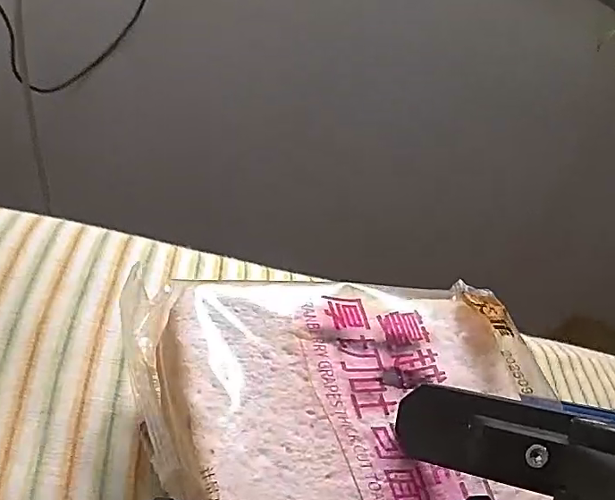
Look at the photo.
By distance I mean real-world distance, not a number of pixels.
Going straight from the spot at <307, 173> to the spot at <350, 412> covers 18.4 inches.
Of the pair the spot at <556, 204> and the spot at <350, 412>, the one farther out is the spot at <556, 204>.
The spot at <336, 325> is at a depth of 5.7 inches.
